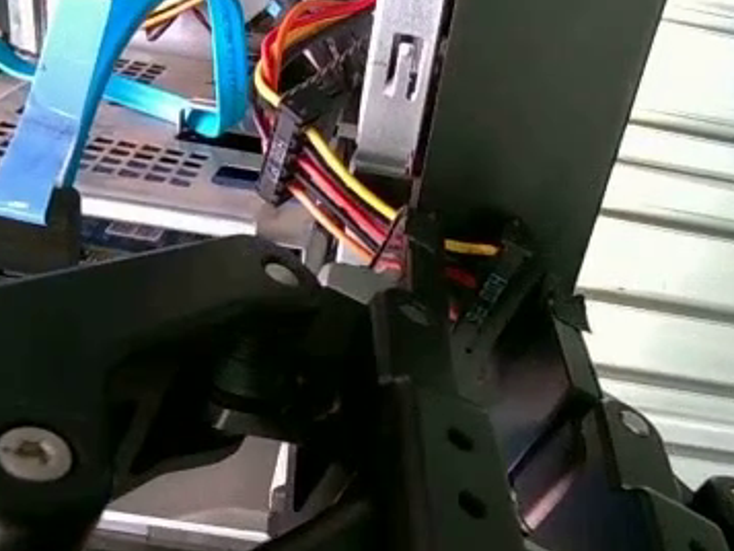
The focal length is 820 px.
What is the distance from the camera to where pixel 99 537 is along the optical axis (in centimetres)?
20.7

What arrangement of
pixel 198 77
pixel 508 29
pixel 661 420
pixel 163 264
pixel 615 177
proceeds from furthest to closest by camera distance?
pixel 661 420
pixel 615 177
pixel 198 77
pixel 508 29
pixel 163 264

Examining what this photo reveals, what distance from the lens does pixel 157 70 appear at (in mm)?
289

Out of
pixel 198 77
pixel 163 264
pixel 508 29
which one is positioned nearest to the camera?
pixel 163 264

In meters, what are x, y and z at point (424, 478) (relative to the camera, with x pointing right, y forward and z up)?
(0.006, 0.082, -0.021)

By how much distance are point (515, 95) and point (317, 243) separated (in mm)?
69

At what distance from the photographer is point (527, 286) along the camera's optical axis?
0.147m

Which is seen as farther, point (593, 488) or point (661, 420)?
point (661, 420)

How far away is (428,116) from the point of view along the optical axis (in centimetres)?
15.5

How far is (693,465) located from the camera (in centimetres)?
40.2

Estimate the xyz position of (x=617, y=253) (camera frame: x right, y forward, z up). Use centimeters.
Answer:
(11.0, 35.3, 0.9)

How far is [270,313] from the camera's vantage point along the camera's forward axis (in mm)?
106

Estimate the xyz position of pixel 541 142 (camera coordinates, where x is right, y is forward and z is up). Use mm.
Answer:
(32, 152, 24)

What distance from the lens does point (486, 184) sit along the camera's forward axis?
156mm

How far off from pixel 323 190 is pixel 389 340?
5.8 centimetres

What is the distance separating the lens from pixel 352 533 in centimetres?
8.1

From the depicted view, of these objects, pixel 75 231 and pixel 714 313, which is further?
pixel 714 313

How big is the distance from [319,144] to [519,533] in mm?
92

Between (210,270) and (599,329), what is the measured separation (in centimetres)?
29.4

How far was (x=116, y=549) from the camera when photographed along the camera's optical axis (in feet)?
0.682

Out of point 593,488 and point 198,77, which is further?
point 198,77

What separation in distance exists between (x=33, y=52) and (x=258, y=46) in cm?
8.9

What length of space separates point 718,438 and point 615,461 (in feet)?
1.060
